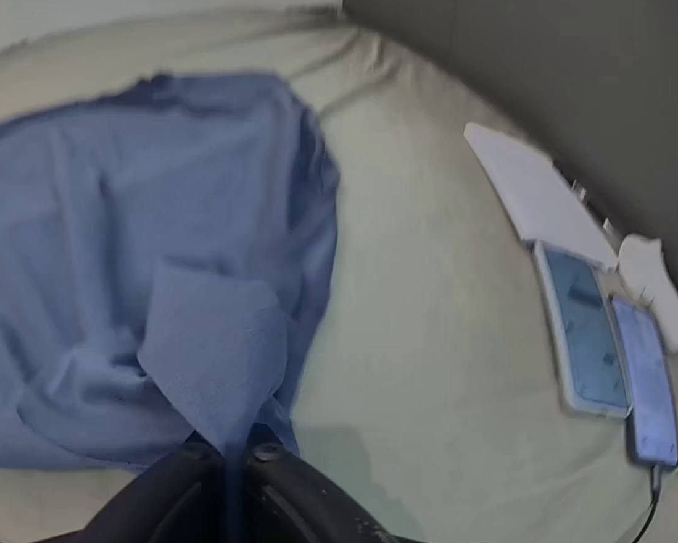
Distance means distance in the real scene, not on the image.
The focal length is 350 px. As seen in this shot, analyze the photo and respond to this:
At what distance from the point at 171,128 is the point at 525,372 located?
37.4 cm

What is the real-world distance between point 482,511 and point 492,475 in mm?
21

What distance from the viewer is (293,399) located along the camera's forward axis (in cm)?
17.4

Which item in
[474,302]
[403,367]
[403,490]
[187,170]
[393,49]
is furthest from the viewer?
[393,49]

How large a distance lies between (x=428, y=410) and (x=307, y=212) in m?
0.160

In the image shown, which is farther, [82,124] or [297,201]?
[82,124]

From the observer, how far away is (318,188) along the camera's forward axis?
0.934 ft

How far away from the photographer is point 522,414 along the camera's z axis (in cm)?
19.2

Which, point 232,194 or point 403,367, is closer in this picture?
point 403,367

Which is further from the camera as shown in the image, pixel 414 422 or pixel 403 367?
pixel 403 367

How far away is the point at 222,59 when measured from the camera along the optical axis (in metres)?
0.524

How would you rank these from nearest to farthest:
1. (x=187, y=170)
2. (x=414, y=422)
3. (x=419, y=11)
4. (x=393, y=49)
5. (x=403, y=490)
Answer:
(x=403, y=490) < (x=414, y=422) < (x=187, y=170) < (x=419, y=11) < (x=393, y=49)

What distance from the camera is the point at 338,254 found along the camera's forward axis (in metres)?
0.247

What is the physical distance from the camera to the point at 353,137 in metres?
0.369

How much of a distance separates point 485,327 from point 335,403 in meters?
0.118

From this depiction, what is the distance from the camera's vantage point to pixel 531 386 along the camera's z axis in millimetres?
206

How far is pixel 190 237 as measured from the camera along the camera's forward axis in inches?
8.68

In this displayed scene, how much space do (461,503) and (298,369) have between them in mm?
116

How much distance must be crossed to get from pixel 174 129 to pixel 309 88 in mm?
228

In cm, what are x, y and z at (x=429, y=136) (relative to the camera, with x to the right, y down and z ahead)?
(11.7, -16.2, 40.8)

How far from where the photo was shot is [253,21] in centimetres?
82.6

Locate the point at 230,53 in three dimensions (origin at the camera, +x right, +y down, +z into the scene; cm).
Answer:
(-18.0, -41.4, 55.6)

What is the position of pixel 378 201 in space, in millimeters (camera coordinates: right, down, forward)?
(35, -59, 298)
